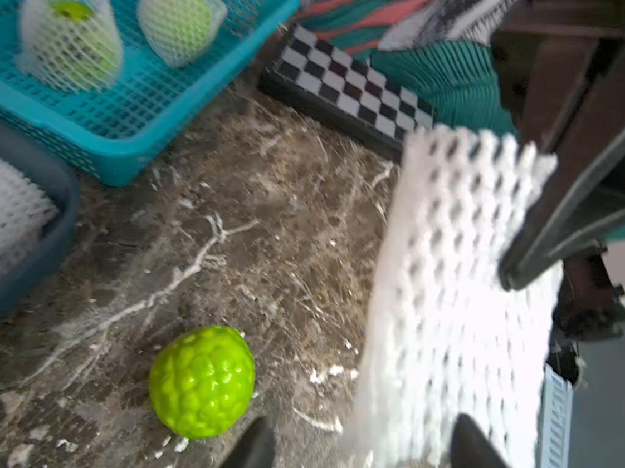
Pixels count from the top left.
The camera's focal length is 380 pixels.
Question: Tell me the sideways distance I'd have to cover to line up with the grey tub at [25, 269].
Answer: left: 23.1 cm

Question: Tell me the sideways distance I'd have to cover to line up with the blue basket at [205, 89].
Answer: left: 14.0 cm

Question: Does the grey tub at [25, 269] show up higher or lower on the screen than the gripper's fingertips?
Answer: higher

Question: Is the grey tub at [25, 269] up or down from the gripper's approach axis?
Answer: down

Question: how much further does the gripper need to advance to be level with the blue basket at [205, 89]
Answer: about 29.4 cm

